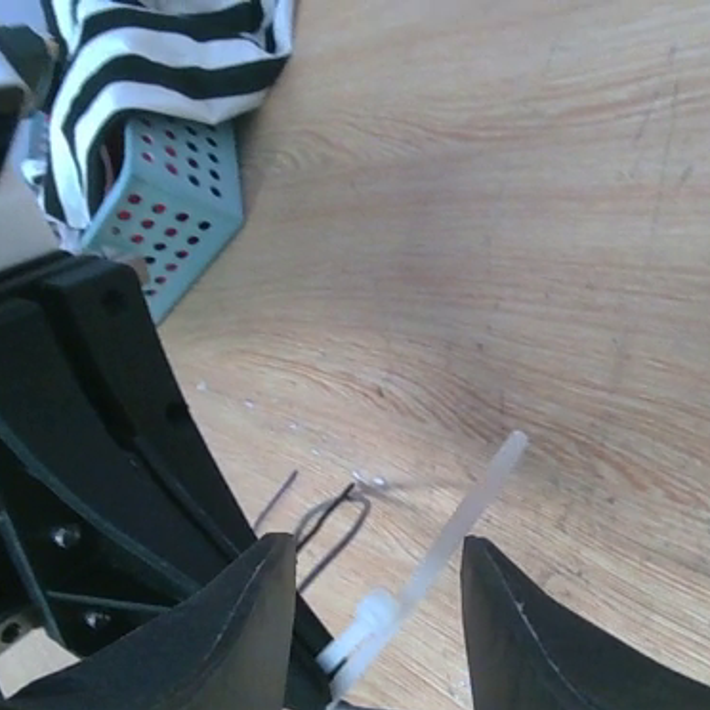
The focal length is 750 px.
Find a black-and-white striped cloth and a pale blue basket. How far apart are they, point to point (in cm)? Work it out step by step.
Black-and-white striped cloth: at (201, 62), depth ≈ 46.3 cm
Pale blue basket: at (172, 208), depth ≈ 45.0 cm
Difference in the image plane ≈ 9.8 cm
Depth difference = 46.3 - 45.0 = 1.3 cm
Distance = √(difference in the image plane² + depth difference²) = √(9.8² + 1.3²) = 9.9 cm
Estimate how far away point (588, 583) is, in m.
0.237
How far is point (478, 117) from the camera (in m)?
0.325
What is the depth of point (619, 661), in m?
0.084
